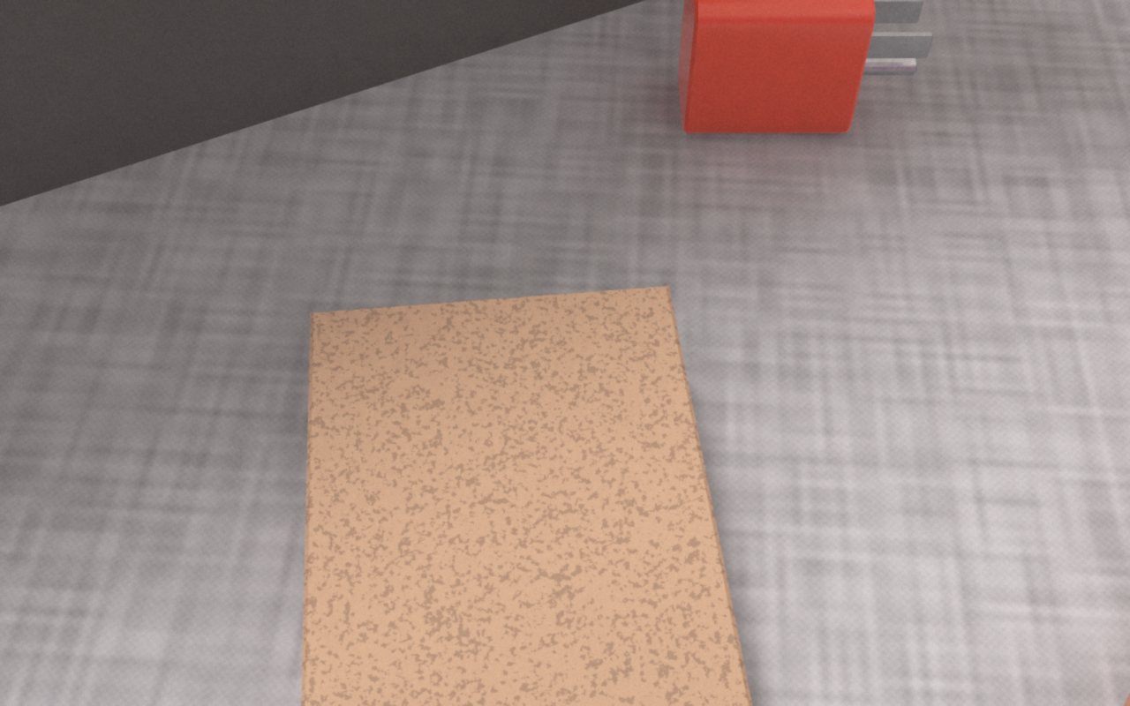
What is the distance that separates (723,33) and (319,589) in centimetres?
15.3

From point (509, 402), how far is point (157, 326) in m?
0.09

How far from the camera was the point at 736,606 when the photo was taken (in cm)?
24.0

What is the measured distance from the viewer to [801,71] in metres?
0.30

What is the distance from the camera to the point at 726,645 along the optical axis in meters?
0.21

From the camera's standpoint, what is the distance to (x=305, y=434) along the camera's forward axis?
0.863 ft

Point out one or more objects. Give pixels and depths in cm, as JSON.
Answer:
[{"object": "plug", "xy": [788, 62], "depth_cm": 29.7}]

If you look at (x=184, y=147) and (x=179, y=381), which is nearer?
(x=179, y=381)

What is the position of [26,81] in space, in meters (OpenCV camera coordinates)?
(-0.116, -0.058, 0.282)

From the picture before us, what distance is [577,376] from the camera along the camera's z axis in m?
0.24

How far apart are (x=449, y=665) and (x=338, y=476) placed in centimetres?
4.1

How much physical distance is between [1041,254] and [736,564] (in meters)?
0.11

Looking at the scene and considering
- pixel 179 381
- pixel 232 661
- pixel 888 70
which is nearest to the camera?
pixel 232 661

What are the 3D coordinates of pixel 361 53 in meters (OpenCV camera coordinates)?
(-0.049, -0.073, 0.319)

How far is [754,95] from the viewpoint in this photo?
1.001 feet

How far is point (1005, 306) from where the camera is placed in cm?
28.4

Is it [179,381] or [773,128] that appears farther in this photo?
[773,128]

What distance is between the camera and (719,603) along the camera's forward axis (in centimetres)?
21.2
